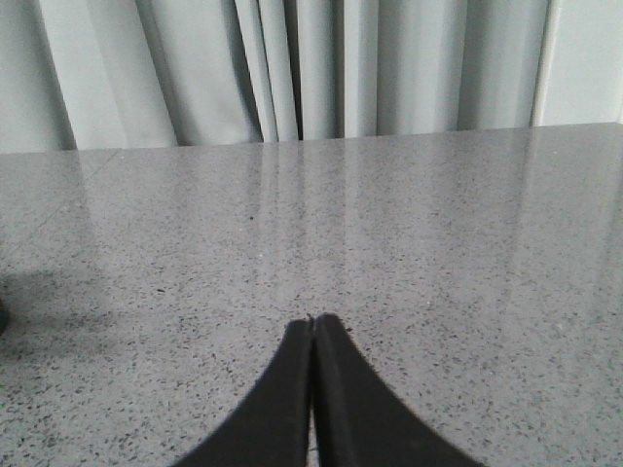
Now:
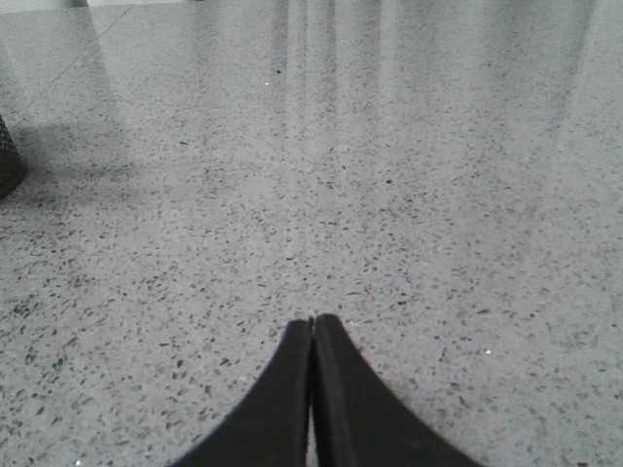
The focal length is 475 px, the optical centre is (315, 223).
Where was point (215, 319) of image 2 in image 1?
out of view
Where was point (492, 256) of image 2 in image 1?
[441, 407]
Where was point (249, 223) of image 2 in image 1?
[219, 374]
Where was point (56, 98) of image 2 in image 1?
[42, 244]
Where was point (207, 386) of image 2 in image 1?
out of view
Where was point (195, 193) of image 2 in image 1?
[169, 343]
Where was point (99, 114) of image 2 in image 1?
[82, 260]
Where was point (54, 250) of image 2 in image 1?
[30, 406]
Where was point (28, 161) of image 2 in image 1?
[11, 309]
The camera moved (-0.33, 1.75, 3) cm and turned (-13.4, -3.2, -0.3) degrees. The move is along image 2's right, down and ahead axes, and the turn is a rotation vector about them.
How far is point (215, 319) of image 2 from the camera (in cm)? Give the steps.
Same point in image 1: out of view, so can't triangulate
Estimated depth ≈ 17.6 cm
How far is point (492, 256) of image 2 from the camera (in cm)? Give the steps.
Same point in image 1: (441, 407)
Lens distortion: small
Without the rotation = (441, 407) rotated by (13.4, 3.2, 0.3) degrees = (461, 290)
Shift in y = 290 − 256 = 34 px
Pixels from centre = 290 − 223 = 67 px
Depth = (focal length × move down − pixels from centre × move ahead) / shift = (475 × 1.75 − 67 × 3) / 34 = (831.25 − 201) / 34 = 630.25 / 34 = 18.5 cm
